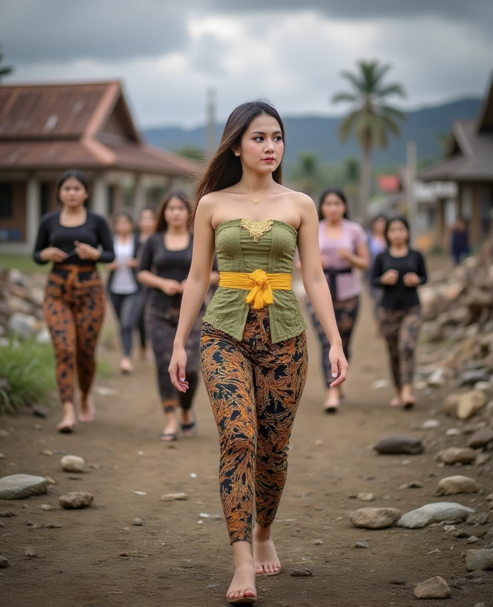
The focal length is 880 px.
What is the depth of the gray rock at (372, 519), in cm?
569.1
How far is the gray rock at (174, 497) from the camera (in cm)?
626.6
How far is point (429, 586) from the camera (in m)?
4.19
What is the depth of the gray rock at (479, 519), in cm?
544.5
